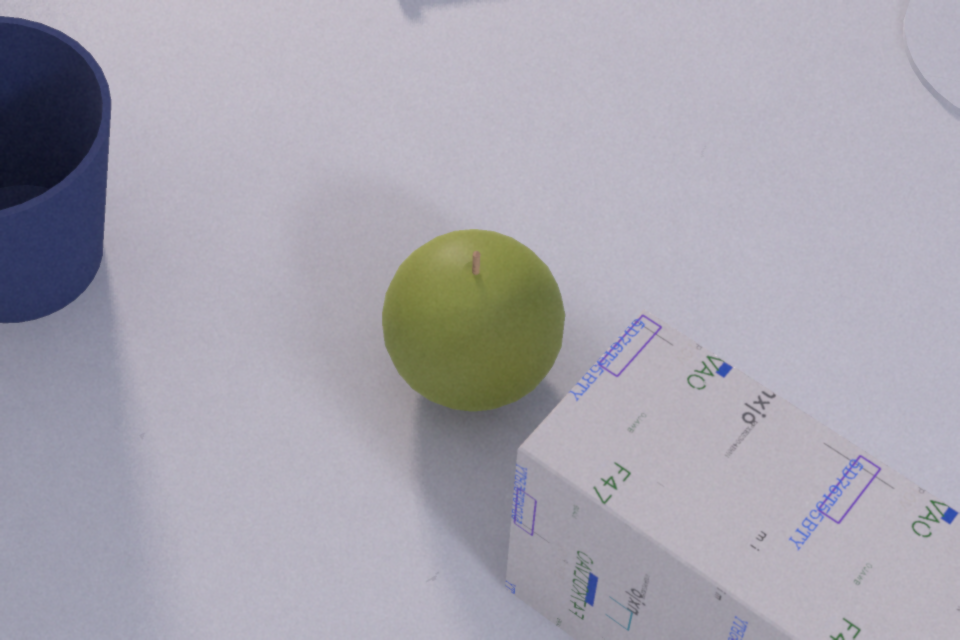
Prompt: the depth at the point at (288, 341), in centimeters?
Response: Roughly 68.5 cm from the viewpoint.

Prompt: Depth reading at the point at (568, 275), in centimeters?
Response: Roughly 70.5 cm from the viewpoint.

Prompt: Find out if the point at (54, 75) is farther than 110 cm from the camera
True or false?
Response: false

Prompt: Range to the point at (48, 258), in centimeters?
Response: The depth is 65.2 cm.

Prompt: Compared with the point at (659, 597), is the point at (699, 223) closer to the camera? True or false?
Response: false

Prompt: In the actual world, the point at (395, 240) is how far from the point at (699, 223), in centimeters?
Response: Roughly 11.6 cm in a straight line.

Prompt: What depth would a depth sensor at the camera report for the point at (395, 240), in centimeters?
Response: It's 71.2 cm away.

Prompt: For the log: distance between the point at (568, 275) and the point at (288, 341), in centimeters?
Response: 10.7 cm or so.

